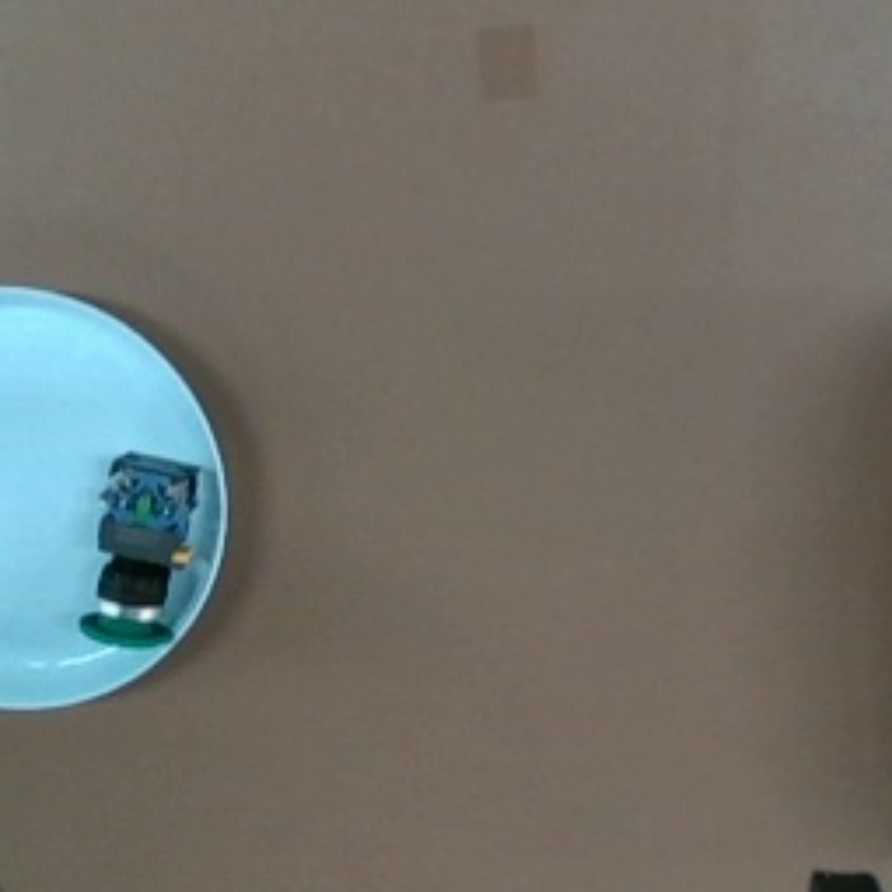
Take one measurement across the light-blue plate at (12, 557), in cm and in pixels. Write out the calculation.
Physical size ≈ 18.5 cm
Opposite edges: (12, 288), (12, 708)
Size in the image = 708 − 288 = 420 px
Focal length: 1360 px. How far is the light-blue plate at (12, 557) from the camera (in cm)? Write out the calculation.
Depth = focal length × physical size / size in the image = 1360 × 18.5 / 420 = 59.9 cm
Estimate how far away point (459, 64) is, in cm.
56.8
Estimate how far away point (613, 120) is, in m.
0.569
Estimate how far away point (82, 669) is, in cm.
59.7
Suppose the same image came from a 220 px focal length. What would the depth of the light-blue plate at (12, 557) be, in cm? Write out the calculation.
Depth = focal length × physical size / size in the image = 220 × 18.5 / 420 = 9.7 cm
